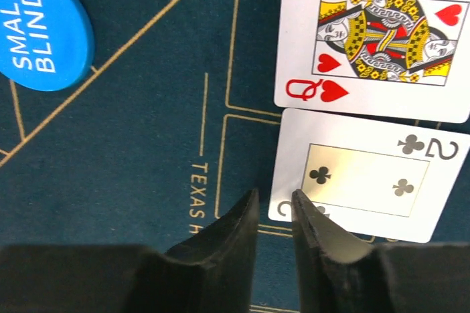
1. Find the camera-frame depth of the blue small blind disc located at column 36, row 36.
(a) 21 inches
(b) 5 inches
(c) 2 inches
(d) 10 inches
(b) 5 inches
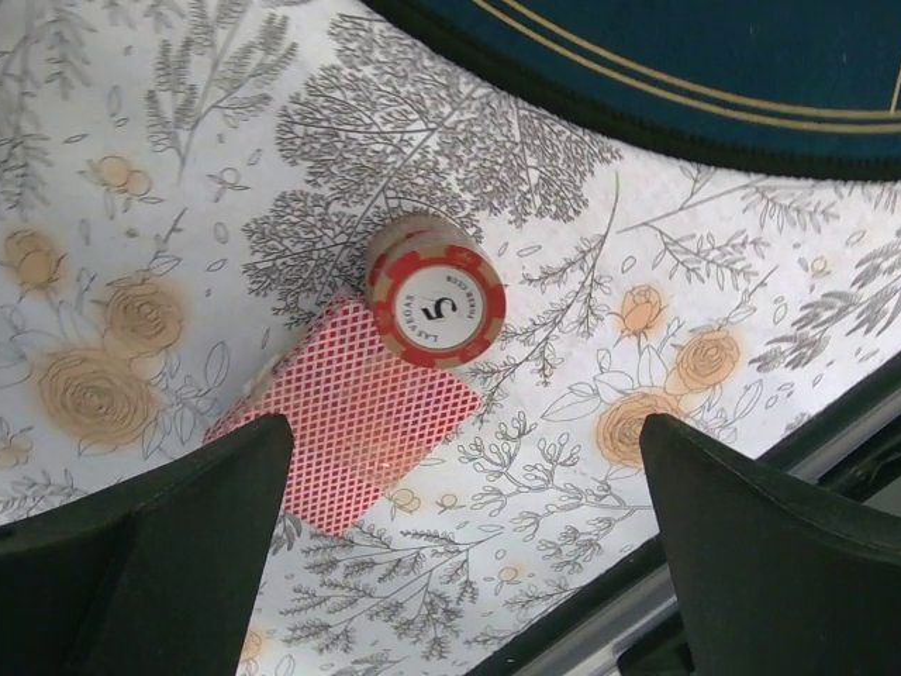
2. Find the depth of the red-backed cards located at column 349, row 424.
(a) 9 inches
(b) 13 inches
(a) 9 inches
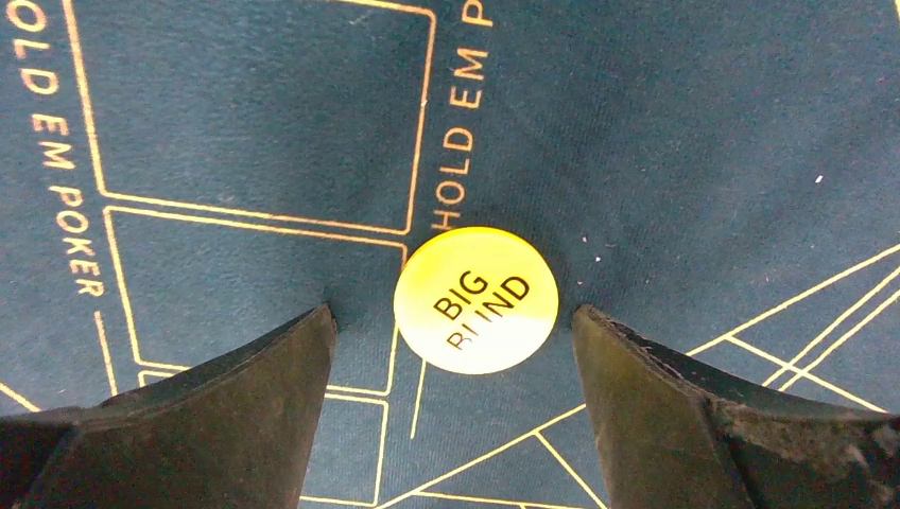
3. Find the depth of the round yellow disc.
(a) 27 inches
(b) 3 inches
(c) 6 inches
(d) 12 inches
(c) 6 inches
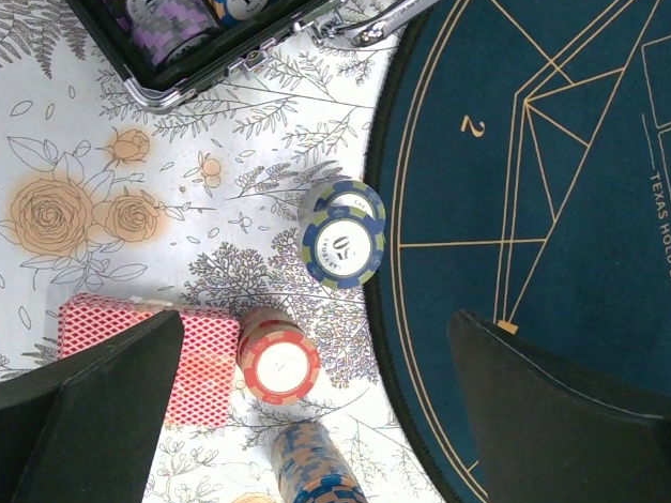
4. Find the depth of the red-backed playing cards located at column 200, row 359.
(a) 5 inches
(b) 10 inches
(b) 10 inches
